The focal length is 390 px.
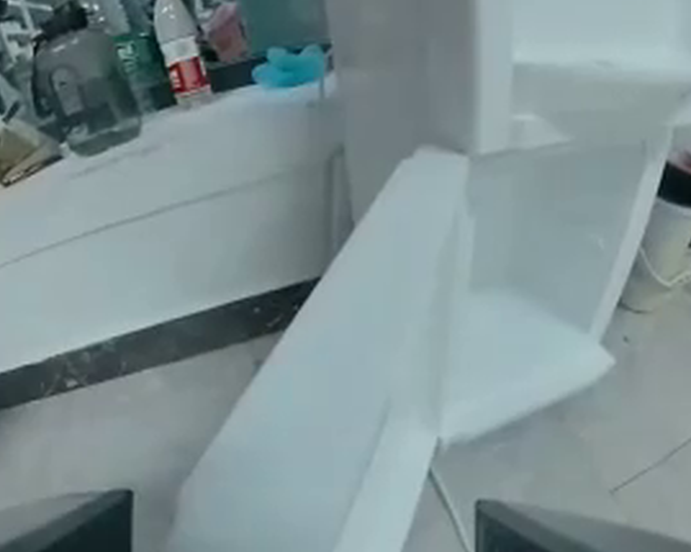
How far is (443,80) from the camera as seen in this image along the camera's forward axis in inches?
9.77

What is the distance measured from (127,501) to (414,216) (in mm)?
187

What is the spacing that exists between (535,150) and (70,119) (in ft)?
1.967

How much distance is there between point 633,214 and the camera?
40.6 centimetres

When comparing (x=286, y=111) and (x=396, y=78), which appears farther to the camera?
(x=286, y=111)

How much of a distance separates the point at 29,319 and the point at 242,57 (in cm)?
65.7

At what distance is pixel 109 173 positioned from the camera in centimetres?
47.4

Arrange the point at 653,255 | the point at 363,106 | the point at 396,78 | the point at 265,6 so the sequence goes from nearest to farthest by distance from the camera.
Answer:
the point at 396,78
the point at 363,106
the point at 653,255
the point at 265,6

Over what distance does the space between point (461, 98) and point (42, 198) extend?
0.547 meters

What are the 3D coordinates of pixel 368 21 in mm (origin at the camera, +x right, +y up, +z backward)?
(24, 225, -319)

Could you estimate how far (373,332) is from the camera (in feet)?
0.512

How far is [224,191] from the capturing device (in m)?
0.545

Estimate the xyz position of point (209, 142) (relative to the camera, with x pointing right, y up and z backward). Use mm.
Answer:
(-183, 187, -505)

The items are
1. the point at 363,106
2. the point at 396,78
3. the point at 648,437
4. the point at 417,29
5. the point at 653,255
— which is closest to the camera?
the point at 417,29

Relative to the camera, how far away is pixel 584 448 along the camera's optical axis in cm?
46.6

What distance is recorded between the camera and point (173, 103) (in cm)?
67.6

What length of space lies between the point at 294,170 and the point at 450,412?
39.9cm

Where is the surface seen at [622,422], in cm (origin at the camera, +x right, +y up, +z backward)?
(40.7, -20.1, -48.7)

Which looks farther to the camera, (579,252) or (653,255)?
(653,255)

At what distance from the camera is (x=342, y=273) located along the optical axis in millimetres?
180

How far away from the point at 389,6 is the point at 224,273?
458mm

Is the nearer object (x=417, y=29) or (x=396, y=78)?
(x=417, y=29)

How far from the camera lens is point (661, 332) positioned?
607mm
